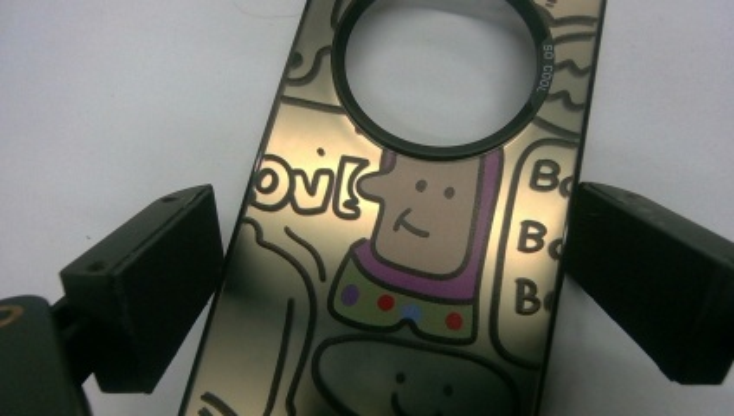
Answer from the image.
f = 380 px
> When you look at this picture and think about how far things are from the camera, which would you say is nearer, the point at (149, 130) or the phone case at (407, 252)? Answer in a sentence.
Comparing how far the point at (149, 130) and the phone case at (407, 252) are from the camera, the nearer is the phone case at (407, 252).
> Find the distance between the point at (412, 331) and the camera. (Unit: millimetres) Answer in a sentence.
Along the camera's viewing axis, the point at (412, 331) is 85 mm out.
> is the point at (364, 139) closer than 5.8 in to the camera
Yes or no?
Yes.
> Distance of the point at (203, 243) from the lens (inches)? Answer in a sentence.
The estimated depth of the point at (203, 243) from the camera is 3.1 in.
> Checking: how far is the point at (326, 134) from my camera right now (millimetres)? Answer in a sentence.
The estimated depth of the point at (326, 134) from the camera is 95 mm.
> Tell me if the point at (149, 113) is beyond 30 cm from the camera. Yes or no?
No.
